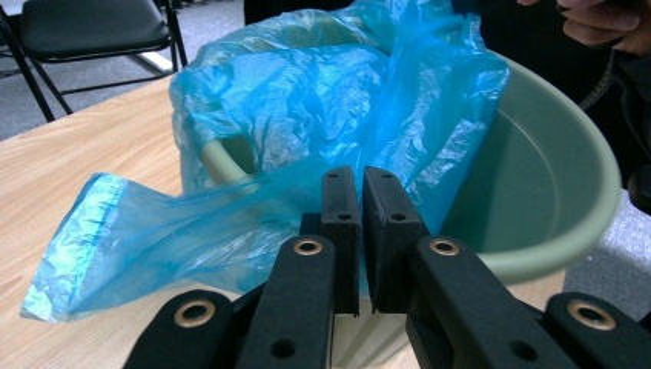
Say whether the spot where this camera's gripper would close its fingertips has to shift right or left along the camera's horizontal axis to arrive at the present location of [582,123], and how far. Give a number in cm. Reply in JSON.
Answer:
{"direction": "right", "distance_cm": 14.3}

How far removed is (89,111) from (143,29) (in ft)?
2.27

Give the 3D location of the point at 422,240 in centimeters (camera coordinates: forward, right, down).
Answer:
(7.4, 2.2, 1.2)

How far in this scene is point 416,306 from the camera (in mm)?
73

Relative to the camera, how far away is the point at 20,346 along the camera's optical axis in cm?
25.0

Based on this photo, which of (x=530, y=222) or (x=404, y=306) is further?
(x=530, y=222)

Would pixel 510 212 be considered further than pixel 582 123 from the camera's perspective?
Yes

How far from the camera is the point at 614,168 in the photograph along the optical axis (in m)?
0.17

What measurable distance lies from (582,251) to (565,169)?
9.4 cm

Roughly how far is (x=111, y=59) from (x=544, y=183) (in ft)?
6.48

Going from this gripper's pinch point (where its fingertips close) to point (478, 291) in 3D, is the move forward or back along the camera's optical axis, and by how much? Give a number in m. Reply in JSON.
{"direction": "back", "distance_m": 0.057}

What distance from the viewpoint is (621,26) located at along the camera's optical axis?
24.1 centimetres

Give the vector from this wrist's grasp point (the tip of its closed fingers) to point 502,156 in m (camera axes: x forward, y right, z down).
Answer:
(0.131, 0.121, -0.029)

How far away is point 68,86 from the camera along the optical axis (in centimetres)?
145.1

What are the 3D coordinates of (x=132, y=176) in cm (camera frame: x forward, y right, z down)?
(37.7, -21.9, -1.0)

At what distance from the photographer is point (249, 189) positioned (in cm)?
11.9

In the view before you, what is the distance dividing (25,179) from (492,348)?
467 millimetres

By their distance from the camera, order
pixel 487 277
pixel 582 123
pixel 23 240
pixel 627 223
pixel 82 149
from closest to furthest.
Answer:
pixel 487 277, pixel 582 123, pixel 23 240, pixel 82 149, pixel 627 223

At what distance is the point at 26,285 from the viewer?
0.919ft

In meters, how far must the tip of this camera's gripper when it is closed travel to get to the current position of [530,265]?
0.06

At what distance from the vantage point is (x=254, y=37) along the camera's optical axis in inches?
7.87

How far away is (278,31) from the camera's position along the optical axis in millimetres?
211

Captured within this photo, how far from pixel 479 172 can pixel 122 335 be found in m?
0.31

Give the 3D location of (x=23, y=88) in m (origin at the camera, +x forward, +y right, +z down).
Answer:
(1.426, -1.299, -0.416)

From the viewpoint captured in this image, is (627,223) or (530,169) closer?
(530,169)

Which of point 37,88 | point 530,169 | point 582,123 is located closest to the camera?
point 582,123

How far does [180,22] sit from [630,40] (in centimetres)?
230.4
